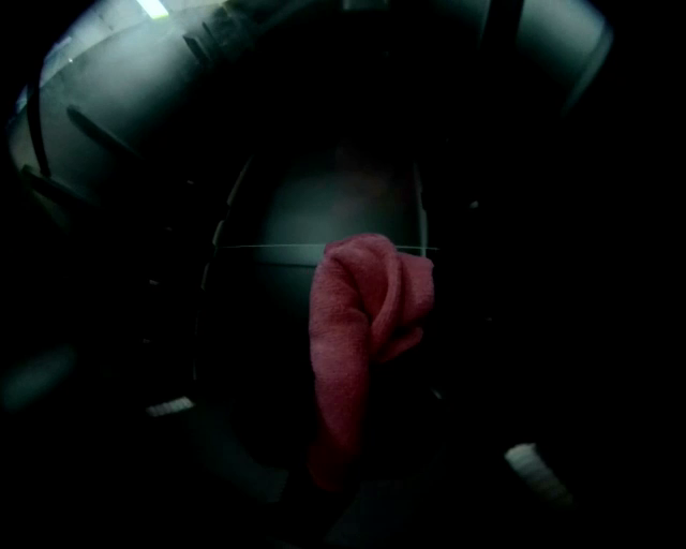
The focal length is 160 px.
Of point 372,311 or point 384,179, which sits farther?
point 384,179

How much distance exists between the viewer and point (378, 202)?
0.179 meters

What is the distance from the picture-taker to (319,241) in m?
0.180

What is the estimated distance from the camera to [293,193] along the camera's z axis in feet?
0.661

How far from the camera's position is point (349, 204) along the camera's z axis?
18.5 cm

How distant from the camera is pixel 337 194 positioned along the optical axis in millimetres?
190

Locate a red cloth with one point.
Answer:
(359,323)

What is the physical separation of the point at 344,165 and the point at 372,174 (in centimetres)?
4.3

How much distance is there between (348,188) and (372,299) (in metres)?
0.164

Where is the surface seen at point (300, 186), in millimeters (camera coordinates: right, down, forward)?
(-63, -124, 202)

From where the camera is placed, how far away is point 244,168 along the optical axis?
8.89 inches

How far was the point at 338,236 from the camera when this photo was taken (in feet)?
0.584

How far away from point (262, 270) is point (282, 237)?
0.156 ft

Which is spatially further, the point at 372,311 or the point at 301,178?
the point at 301,178

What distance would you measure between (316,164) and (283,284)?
0.177 m

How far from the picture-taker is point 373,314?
82 mm

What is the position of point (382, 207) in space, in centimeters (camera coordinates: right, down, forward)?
(4.1, -8.0, 17.7)

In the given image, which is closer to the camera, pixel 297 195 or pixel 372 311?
pixel 372 311
